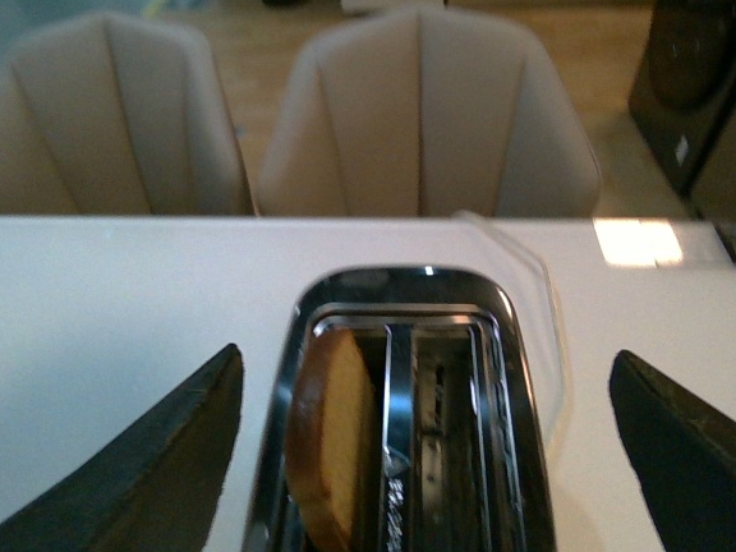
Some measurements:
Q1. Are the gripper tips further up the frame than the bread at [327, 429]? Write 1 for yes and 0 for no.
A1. 1

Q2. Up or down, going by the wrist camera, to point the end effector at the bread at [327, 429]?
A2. down

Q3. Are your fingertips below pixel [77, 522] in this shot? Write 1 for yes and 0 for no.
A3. 0

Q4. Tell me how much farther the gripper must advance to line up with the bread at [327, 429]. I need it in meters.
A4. 0.097 meters

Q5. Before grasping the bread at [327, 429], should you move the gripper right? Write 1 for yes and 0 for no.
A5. 0

